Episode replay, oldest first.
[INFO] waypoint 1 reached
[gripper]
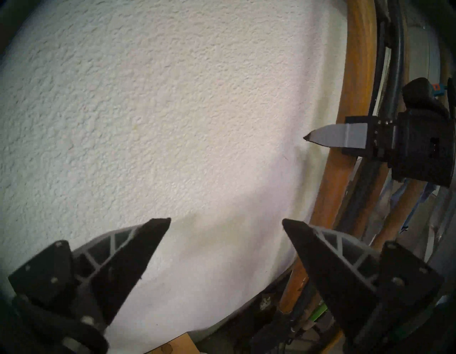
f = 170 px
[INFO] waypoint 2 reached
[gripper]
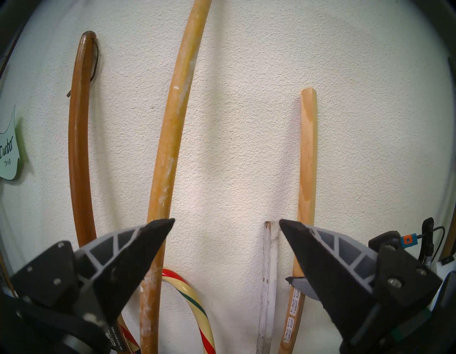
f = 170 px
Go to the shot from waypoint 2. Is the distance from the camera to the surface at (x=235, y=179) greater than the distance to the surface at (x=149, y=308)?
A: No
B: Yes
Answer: B
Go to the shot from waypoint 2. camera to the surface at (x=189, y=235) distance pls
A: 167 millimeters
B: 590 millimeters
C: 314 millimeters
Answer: C
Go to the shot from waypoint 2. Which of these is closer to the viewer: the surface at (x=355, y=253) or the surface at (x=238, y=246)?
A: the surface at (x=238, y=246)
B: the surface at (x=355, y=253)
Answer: B
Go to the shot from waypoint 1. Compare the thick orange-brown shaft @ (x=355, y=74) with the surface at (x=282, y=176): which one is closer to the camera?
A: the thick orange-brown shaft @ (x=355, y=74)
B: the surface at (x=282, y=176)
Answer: A
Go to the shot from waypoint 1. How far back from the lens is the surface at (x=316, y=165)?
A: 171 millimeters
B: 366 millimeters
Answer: B
